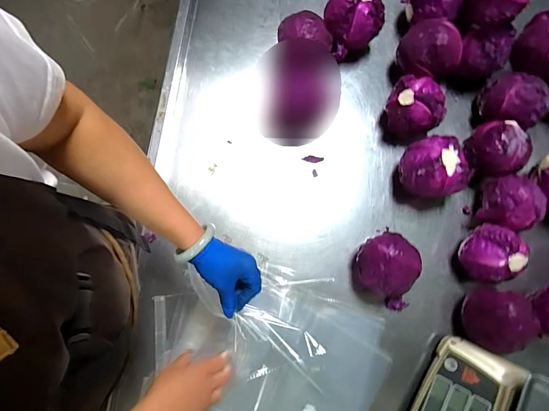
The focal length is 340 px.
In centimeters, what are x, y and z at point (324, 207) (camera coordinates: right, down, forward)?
(10.2, 0.4, 68.7)

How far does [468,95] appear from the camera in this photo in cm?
76.5

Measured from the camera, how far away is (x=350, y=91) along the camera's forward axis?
737 millimetres

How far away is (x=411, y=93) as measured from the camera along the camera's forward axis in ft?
2.088

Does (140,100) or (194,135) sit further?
(140,100)

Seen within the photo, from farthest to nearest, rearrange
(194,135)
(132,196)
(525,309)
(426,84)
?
1. (194,135)
2. (426,84)
3. (525,309)
4. (132,196)

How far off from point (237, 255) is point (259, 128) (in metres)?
0.319

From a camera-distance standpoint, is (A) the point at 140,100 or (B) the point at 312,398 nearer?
(B) the point at 312,398

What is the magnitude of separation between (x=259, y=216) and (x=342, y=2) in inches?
17.72

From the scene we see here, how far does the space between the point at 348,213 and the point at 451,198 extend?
0.731 feet

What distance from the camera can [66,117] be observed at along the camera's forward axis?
1.142 ft

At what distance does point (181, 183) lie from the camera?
676 mm

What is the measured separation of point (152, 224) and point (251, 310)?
8.33 inches

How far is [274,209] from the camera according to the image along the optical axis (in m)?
0.689

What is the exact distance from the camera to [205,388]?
47.4 centimetres

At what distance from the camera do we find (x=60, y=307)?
0.247 metres

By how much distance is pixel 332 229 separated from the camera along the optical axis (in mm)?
674

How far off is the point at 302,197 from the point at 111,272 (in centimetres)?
39.8

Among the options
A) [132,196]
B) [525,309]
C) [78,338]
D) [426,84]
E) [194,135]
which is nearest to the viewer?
[78,338]

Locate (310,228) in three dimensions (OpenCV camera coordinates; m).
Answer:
(0.073, 0.046, 0.679)

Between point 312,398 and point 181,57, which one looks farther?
point 181,57

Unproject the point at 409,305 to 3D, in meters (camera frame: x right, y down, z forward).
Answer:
(0.259, 0.191, 0.651)

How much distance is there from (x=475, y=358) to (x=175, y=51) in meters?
0.811
